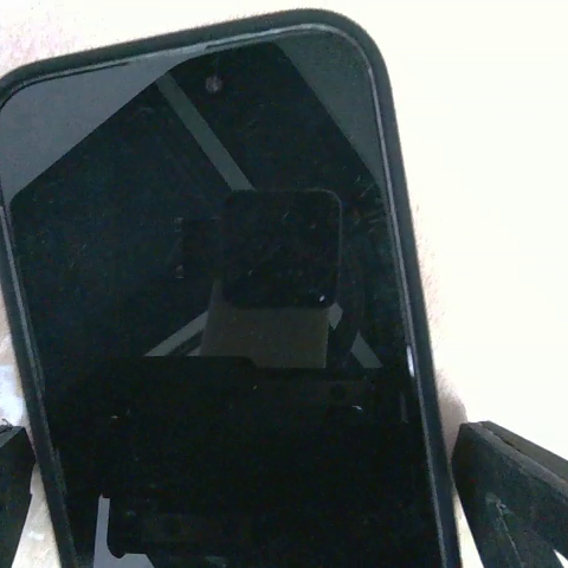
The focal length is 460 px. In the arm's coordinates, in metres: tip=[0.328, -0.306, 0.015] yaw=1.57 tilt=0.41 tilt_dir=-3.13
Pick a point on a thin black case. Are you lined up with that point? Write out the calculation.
Thin black case: at (393, 178)
Going straight down, the gripper lands at: (242, 449)
Offset right in the picture ≈ 0.029 m
Offset up in the picture ≈ 0.054 m
Picture right, in the arm's axes = (cos(yaw), sin(yaw)) = (cos(1.57), sin(1.57)) = (0.001, 1.000)
Picture up, in the arm's axes = (-sin(yaw), cos(yaw)) = (-1.000, 0.001)
Move = offset right × picture right + offset up × picture up = 0.029 × (0.001, 1.000) + 0.054 × (-1.000, 0.001) = (-0.054, 0.029) m
Target = tip + move = (0.328, -0.306) + (-0.054, 0.029) = (0.274, -0.277) m
Distance to move = √((-0.054)² + 0.029²) = 0.061 m
Lined up (within 0.02 m)? 0.061 ≥ 0.02, so no
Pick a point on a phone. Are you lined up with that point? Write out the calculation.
Phone: at (211, 331)
Going straight down, the gripper lands at: (242, 449)
Offset right in the picture ≈ -0.005 m
Offset up in the picture ≈ 0.026 m
Picture right, in the arm's axes = (cos(yaw), sin(yaw)) = (cos(1.57), sin(1.57)) = (0.001, 1.000)
Picture up, in the arm's axes = (-sin(yaw), cos(yaw)) = (-1.000, 0.001)
Move = offset right × picture right + offset up × picture up = -0.005 × (0.001, 1.000) + 0.026 × (-1.000, 0.001) = (-0.026, -0.005) m
Target = tip + move = (0.328, -0.306) + (-0.026, -0.005) = (0.302, -0.311) m
Distance to move = √((-0.026)² + (-0.005)²) = 0.026 m
Lined up (within 0.02 m)? 0.026 ≥ 0.02, so no
